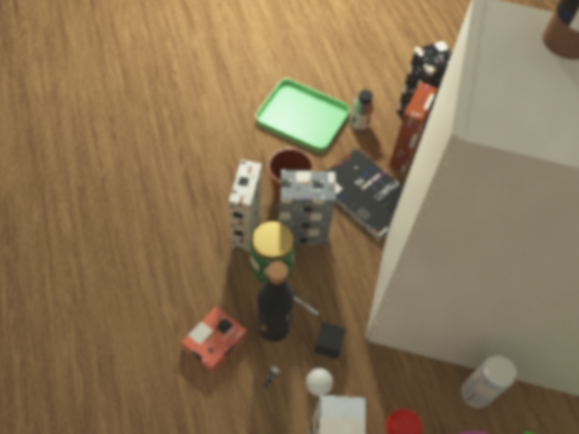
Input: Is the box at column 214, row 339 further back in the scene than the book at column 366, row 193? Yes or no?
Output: no
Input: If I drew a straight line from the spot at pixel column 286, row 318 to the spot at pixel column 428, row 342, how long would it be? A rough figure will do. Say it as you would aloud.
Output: twenty-five centimetres
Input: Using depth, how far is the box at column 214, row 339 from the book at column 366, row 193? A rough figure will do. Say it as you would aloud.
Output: forty-three centimetres
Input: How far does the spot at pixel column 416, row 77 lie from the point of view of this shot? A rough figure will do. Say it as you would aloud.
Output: one hundred thirty centimetres
